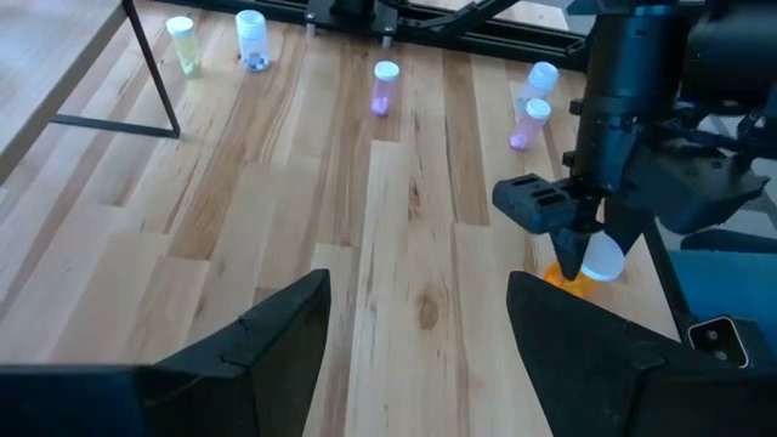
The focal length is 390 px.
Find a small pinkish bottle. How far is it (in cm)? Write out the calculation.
Position in the image: (386, 68)
Edges: (382, 116), (387, 60)
Apparent span = √((387 - 382)² + (116 - 60)²) = 56 px
Real span ≈ 6.5 cm
Distance from the camera = focal length · real span / apparent span = 390 · 6.5 / 56 = 45.3 cm
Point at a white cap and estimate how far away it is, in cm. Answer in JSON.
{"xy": [605, 259], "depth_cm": 31.5}
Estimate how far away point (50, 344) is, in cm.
29.4
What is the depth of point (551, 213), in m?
0.258
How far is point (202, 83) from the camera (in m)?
0.462
